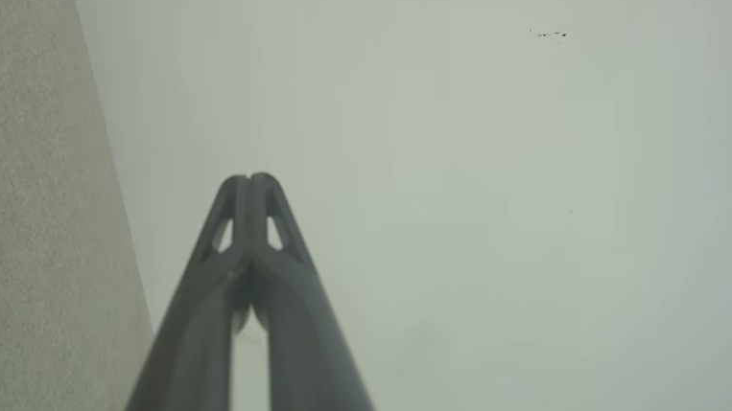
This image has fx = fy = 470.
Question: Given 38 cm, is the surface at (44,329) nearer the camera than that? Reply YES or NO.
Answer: YES

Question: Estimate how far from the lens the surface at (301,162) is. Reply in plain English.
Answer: Measured from the camera, the surface at (301,162) is 67.4 cm away.

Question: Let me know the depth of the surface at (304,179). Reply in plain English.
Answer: The surface at (304,179) has a depth from the camera of 69.5 cm.

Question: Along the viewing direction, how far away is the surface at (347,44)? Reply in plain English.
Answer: From where the picture was taken, the surface at (347,44) is about 57.1 cm away.

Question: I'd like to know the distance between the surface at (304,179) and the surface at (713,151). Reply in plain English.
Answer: The straight-line distance between the surface at (304,179) and the surface at (713,151) is 58.4 cm.

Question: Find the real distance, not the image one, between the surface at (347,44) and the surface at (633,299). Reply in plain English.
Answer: Straight-line distance, the surface at (347,44) to the surface at (633,299): 72.9 cm.

